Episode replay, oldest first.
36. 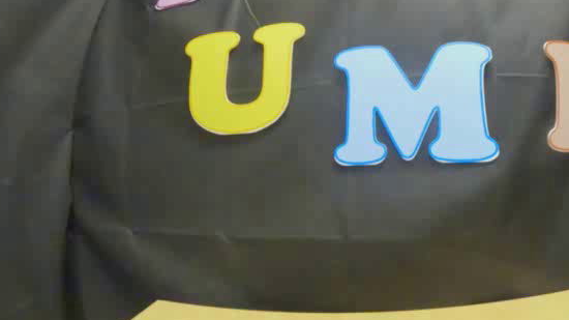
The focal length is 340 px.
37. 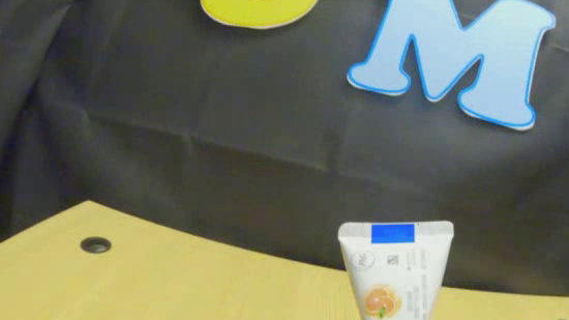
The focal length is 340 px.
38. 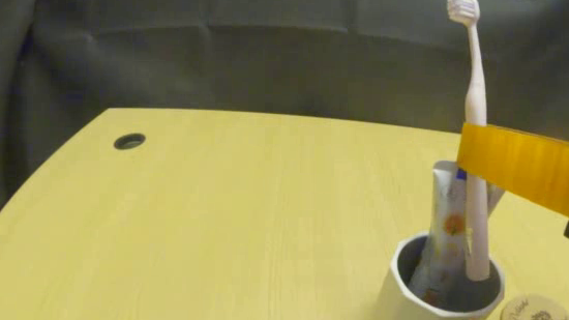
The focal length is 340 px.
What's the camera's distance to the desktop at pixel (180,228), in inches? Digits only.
15.8

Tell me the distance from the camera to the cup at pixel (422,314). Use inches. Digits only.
6.9

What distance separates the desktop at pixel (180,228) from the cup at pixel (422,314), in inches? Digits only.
12.4

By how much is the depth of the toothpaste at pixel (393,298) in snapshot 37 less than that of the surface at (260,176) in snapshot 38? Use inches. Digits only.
16.1

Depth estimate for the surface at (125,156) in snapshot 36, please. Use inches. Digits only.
32.7

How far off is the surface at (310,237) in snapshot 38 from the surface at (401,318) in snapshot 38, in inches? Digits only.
7.7

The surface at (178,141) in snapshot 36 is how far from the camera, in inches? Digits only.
30.9

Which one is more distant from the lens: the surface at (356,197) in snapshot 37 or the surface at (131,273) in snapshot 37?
surface at (356,197) in snapshot 37

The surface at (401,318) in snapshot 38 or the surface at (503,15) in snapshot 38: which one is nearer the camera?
surface at (401,318) in snapshot 38

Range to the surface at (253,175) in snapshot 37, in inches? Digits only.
26.4

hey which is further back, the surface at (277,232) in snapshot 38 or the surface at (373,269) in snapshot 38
surface at (277,232) in snapshot 38

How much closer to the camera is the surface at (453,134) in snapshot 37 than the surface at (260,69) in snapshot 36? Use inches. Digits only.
5.6

